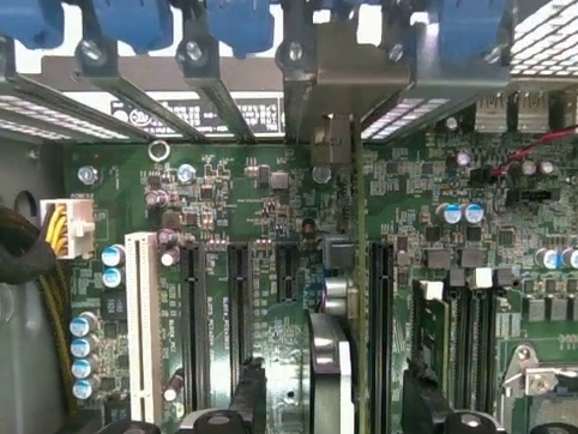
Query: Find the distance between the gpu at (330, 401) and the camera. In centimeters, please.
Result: It's roughly 13.8 cm from the lens.
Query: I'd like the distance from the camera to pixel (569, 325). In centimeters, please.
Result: The camera is 20.9 cm from pixel (569, 325).
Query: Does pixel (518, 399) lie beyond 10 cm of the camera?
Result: yes
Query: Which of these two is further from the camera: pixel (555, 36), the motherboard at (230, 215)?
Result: The farther one is the motherboard at (230, 215).
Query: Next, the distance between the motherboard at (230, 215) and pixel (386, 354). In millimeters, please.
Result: Looks like 92 mm.
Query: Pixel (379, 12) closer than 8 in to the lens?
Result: yes
